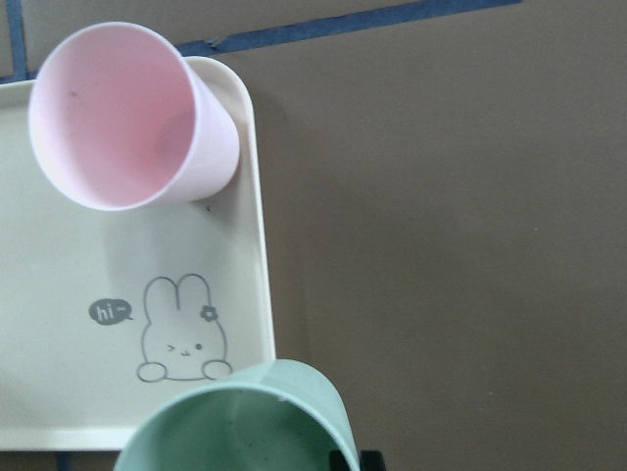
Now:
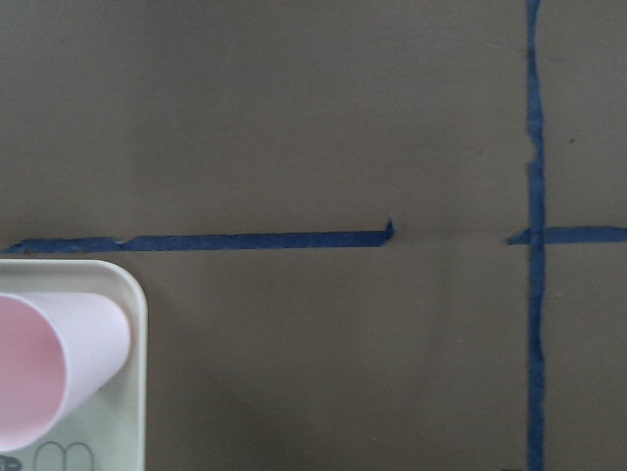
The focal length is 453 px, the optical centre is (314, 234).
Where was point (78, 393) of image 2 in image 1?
[205, 149]
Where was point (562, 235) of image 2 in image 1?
out of view
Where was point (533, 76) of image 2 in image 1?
out of view
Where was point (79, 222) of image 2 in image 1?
[167, 30]
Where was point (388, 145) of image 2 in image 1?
out of view
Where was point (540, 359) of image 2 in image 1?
out of view
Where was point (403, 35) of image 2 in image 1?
out of view
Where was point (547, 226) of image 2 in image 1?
out of view
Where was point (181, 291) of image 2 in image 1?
[289, 90]
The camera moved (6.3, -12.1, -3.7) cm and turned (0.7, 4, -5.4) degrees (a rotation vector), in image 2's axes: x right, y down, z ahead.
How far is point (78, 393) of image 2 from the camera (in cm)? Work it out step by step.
Match in image 1: (205, 149)
Lens distortion: small
With the camera's turn undone = (205, 149) rotated by (-0.7, -4, 5.4) degrees = (180, 142)
Disparity in y = 142 − 393 = -251 px
Pixels from centre = 142 − 234 = -92 px
Depth = (focal length × move down − pixels from centre × move ahead) / disparity = (453 × (-12.1) − (-92) × (-3.7)) / (-251) = (-5481.3 − 340.4) / (-251) = -5821.7 / (-251) = 23.2 cm
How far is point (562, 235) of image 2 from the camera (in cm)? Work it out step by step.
Match in image 1: out of view, so can't triangulate
Depth by eye ≈ 28.0 cm
